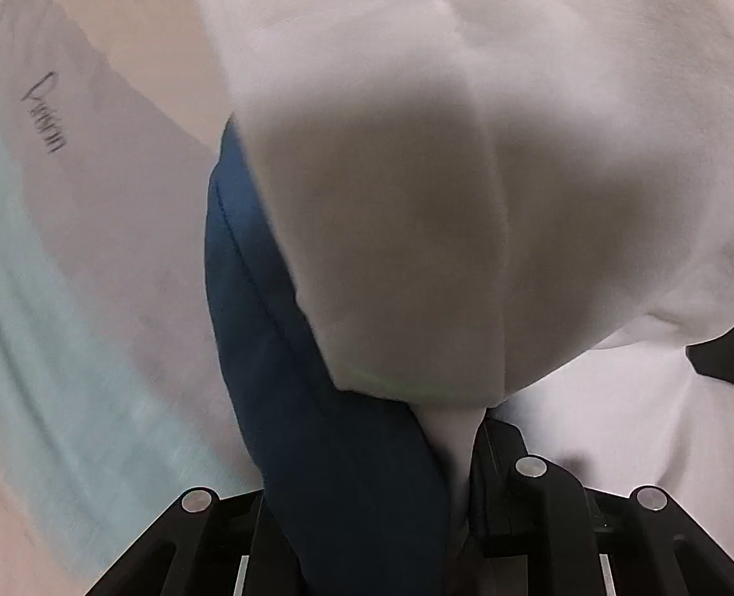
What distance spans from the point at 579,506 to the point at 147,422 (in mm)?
258

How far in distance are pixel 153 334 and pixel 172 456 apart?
8.7 centimetres

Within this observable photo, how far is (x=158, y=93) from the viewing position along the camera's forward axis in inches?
13.02

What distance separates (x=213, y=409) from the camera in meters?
0.240

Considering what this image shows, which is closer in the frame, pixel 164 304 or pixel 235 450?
pixel 235 450

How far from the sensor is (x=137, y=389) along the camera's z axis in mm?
239

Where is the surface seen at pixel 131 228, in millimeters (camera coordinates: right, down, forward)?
(-193, -56, 281)

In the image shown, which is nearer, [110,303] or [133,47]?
[110,303]

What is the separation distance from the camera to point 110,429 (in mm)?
224

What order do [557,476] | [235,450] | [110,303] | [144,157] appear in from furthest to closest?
[144,157], [110,303], [235,450], [557,476]

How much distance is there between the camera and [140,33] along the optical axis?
1.168 feet

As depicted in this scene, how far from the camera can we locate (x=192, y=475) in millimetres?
208

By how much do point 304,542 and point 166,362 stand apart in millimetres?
225

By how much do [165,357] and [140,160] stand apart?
183 mm

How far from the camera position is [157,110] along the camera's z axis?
325 mm

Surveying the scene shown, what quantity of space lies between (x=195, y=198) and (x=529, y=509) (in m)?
0.311

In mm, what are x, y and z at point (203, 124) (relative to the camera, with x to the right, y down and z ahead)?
(-155, -157, 323)

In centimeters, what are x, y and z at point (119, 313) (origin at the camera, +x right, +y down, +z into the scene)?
(-18.5, 1.1, 25.7)

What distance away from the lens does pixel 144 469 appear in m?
0.204

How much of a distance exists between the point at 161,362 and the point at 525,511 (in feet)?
0.822

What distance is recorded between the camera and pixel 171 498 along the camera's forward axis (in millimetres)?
200

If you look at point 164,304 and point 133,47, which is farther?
point 133,47

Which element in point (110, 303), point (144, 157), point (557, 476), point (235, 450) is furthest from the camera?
point (144, 157)
